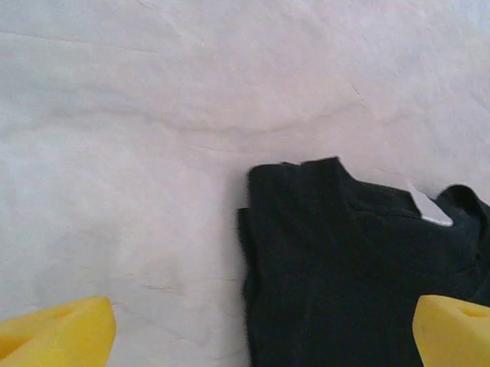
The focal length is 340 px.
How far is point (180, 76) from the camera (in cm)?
23.3
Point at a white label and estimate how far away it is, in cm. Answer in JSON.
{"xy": [430, 208], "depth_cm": 26.8}
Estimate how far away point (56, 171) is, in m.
0.190
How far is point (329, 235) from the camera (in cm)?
22.7
